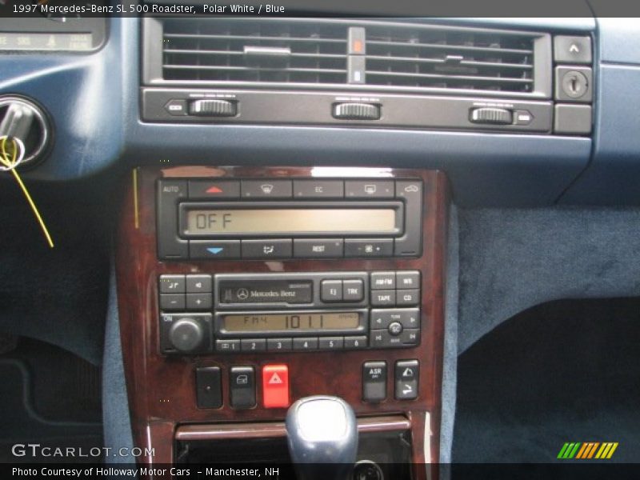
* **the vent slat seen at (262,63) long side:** 128 mm
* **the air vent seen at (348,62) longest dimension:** 287 mm
